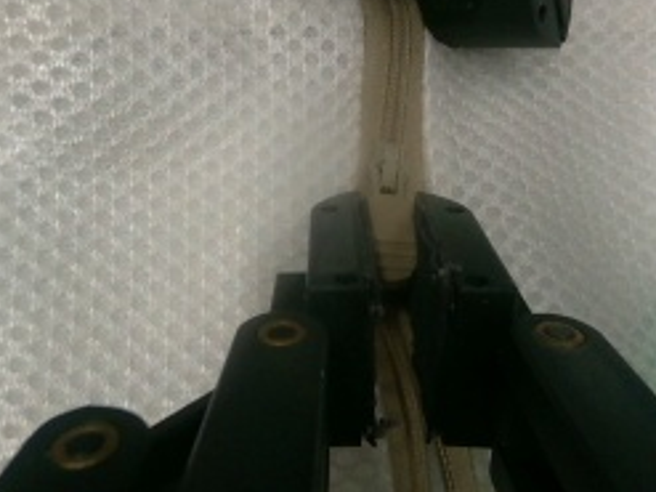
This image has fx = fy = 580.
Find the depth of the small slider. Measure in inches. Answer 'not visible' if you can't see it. Approximately 4.0 inches.
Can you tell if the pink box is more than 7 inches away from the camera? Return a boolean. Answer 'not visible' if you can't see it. not visible
